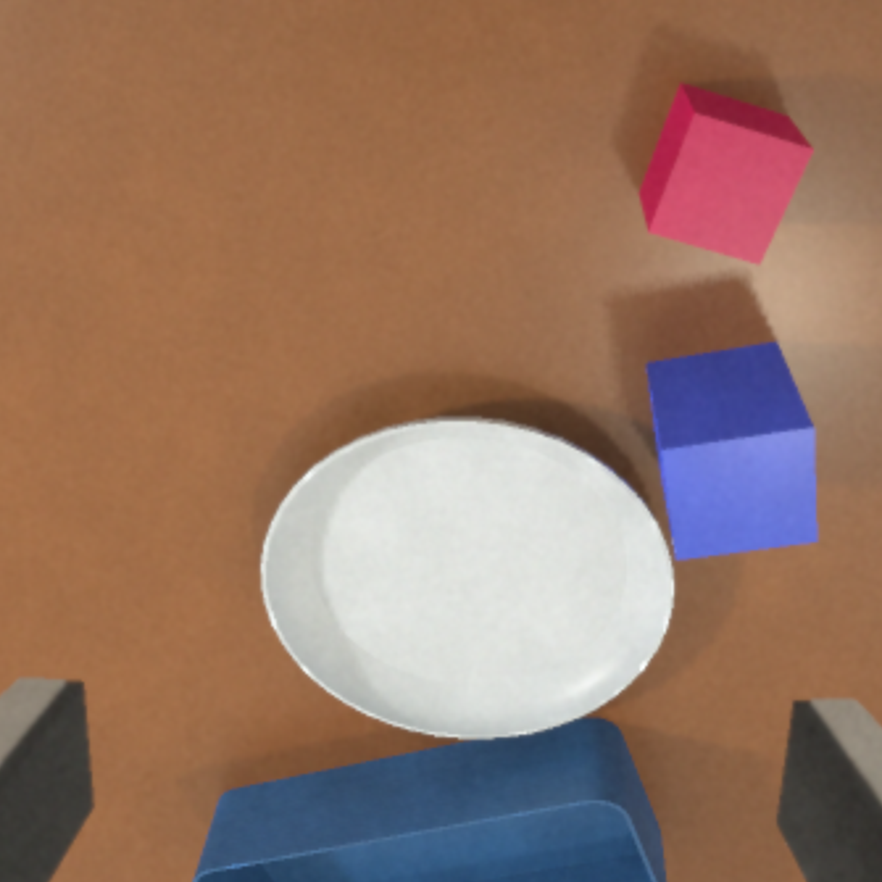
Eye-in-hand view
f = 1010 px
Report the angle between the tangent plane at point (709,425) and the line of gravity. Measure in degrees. 0°.
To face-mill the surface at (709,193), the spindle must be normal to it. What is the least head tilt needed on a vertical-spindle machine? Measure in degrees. 0°.
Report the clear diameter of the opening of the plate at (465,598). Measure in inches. 5 inches.
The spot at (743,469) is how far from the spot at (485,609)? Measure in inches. 5 inches.
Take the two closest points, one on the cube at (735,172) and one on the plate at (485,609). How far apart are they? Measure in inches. 3 inches.
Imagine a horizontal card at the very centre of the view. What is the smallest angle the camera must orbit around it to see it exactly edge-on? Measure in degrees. 58°.
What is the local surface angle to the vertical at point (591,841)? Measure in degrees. 90°.
